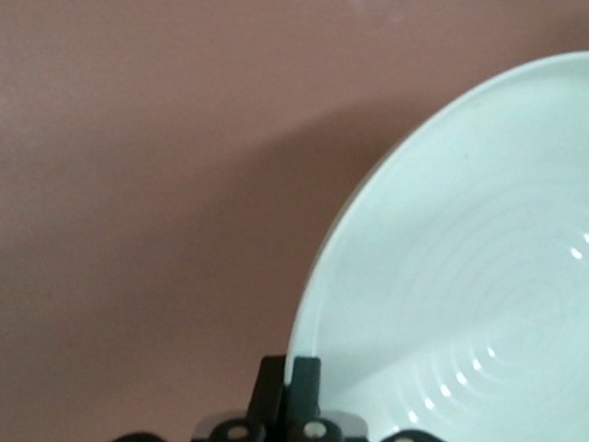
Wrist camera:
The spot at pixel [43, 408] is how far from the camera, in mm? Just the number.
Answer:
336
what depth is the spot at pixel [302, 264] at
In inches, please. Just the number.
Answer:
12.3
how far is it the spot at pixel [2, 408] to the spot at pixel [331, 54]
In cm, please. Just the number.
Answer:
27.7
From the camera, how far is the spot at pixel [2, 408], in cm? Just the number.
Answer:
33.5
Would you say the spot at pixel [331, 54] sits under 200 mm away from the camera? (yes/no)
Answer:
No
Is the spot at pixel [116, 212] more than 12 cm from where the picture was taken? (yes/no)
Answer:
Yes
